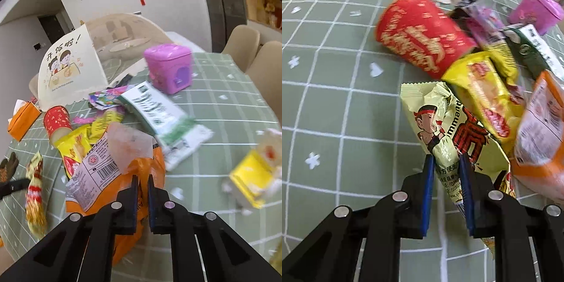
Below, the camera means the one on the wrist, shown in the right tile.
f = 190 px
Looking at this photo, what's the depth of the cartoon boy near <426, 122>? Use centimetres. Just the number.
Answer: 12.4
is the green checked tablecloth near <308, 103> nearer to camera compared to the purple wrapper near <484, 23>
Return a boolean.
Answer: True
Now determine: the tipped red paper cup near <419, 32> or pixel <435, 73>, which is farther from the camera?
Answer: pixel <435, 73>
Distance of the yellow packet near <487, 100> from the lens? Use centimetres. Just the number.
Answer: 17.7
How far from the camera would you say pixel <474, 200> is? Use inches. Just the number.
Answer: 3.1
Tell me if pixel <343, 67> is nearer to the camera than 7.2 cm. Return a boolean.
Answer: False
